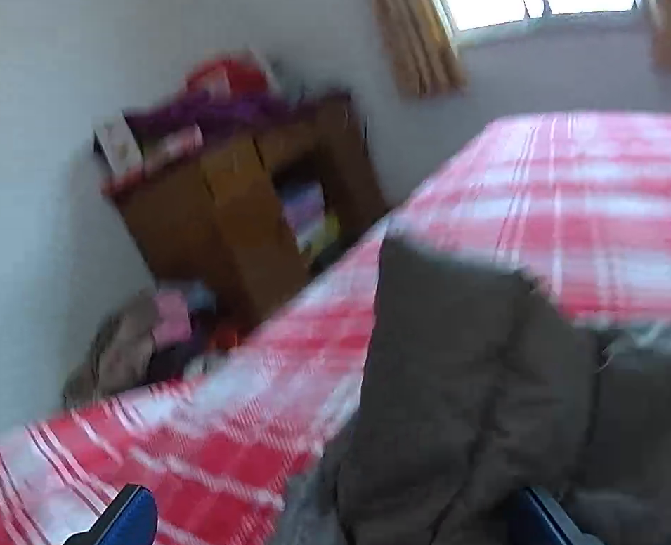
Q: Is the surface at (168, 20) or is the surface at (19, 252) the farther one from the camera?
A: The surface at (168, 20).
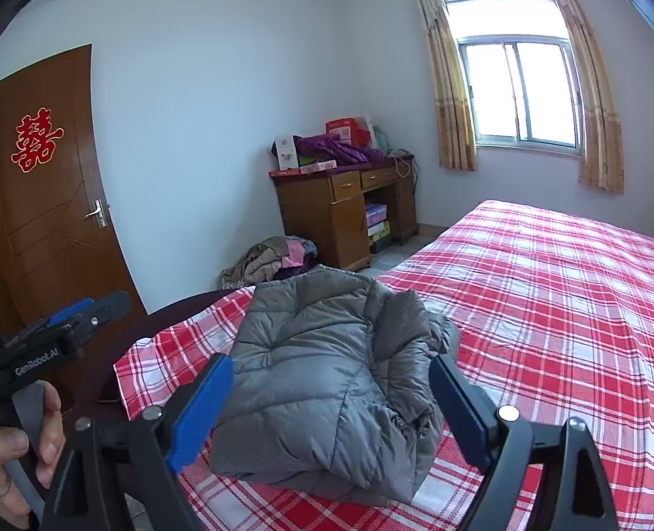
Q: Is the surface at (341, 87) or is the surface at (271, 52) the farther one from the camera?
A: The surface at (341, 87).
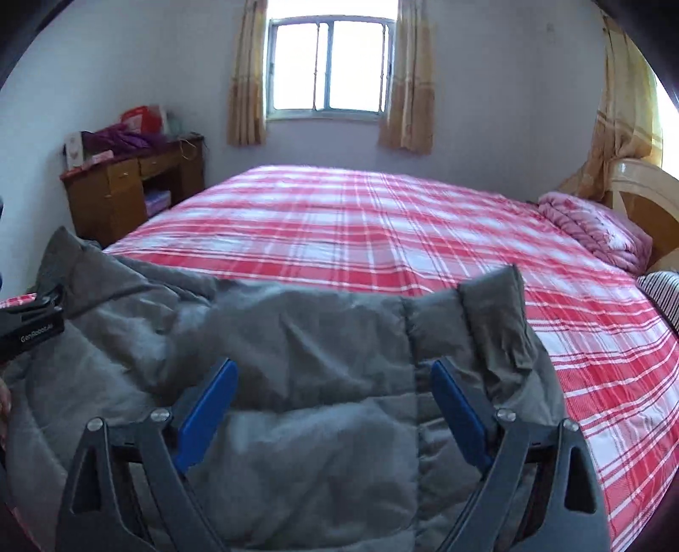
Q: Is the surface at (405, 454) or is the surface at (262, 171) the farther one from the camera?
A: The surface at (262, 171).
